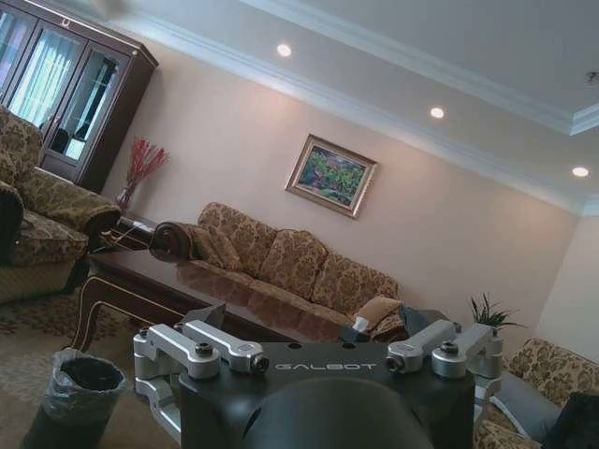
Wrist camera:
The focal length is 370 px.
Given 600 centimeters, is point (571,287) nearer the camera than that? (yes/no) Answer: yes
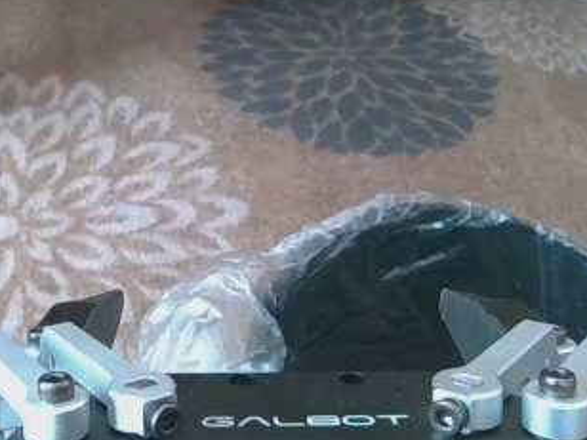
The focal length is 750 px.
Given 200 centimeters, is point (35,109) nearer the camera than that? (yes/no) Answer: yes
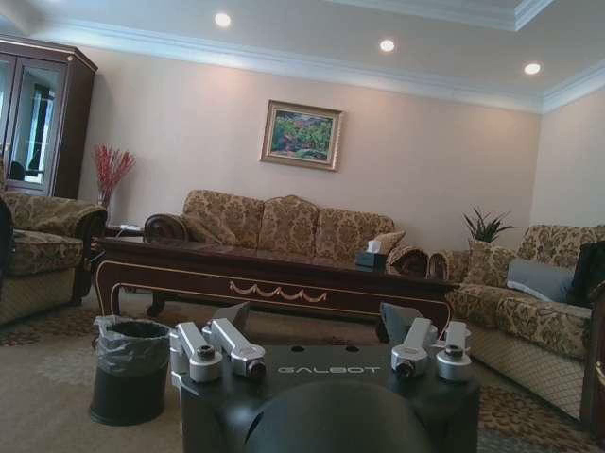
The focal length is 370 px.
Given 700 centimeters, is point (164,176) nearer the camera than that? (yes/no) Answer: yes
